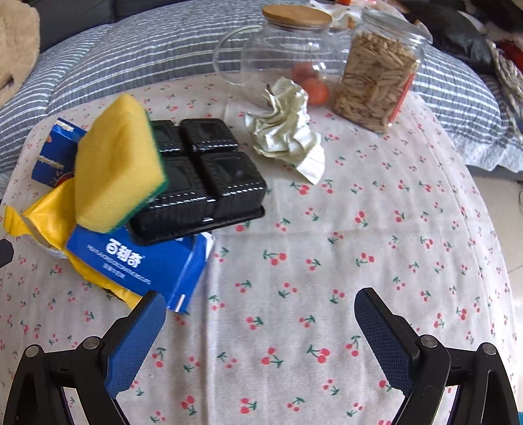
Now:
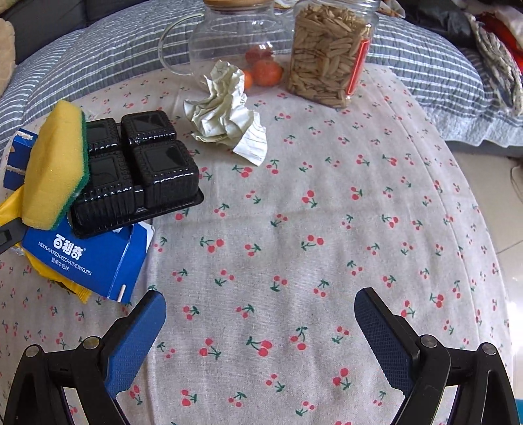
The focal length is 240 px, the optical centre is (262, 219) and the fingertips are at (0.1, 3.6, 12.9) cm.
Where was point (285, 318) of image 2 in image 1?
[342, 327]
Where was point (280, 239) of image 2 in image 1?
[338, 256]
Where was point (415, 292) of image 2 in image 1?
[445, 306]
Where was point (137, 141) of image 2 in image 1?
[202, 148]
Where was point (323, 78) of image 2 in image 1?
[370, 105]
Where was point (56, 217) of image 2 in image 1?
[118, 221]
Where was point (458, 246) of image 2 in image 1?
[479, 266]
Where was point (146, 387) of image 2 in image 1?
[203, 397]
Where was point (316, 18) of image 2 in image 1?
[371, 48]
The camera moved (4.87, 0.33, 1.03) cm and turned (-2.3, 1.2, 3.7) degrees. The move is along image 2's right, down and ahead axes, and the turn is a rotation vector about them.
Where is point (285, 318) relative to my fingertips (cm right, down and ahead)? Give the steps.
Same point in image 1: (342, 327)
Lens distortion: too large to triangulate
Depth by eye ≈ 16.5 cm
Right of the camera ≈ 1.7 cm
Down from the camera ≈ 7.2 cm
From the fingertips = (right, down, depth) - fingertips = (1.7, 7.2, 16.5) - (0.1, 3.6, 12.9) = (1.6, 3.6, 3.6) cm
Between the fingers? no
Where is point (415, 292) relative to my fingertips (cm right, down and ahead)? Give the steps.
Same point in image 1: (445, 306)
Lens distortion: too large to triangulate
Depth by eye ≈ 17.1 cm
Right of the camera ≈ 13.3 cm
Down from the camera ≈ 6.3 cm
From the fingertips = (right, down, depth) - fingertips = (13.3, 6.3, 17.1) - (0.1, 3.6, 12.9) = (13.2, 2.7, 4.2) cm
Between the fingers? no
